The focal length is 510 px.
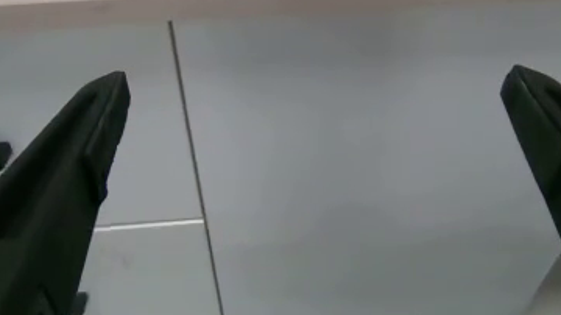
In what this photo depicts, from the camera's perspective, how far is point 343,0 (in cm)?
30.1

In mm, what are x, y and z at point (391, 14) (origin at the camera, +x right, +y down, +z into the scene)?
(71, -92, 322)

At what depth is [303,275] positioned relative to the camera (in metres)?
0.556

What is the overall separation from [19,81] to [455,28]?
0.295 meters

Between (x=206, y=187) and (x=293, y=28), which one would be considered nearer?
(x=293, y=28)

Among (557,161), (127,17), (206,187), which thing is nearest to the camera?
(557,161)

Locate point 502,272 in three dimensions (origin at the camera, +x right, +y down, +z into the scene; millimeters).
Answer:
(256, 132, 598)

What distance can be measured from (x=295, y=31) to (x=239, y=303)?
1.195ft

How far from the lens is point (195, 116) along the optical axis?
37.0cm

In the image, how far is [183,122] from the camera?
0.376 meters

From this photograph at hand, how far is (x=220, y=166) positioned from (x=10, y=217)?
0.326 meters

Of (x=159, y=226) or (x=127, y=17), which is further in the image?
(x=159, y=226)

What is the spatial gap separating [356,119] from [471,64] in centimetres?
9.3

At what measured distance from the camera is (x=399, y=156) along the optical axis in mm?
429

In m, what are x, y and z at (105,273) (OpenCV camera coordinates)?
(-0.175, 0.115, 0.513)

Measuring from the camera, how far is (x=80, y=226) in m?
0.102

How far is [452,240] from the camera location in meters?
0.536

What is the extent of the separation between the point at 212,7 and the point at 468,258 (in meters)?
0.416

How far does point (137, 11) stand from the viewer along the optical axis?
296 millimetres

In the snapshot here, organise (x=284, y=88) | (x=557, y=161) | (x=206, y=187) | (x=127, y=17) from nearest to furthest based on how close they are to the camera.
(x=557, y=161), (x=127, y=17), (x=284, y=88), (x=206, y=187)

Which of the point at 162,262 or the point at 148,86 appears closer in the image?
the point at 148,86

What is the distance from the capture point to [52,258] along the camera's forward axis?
87 millimetres

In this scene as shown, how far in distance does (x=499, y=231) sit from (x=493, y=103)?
19.3cm
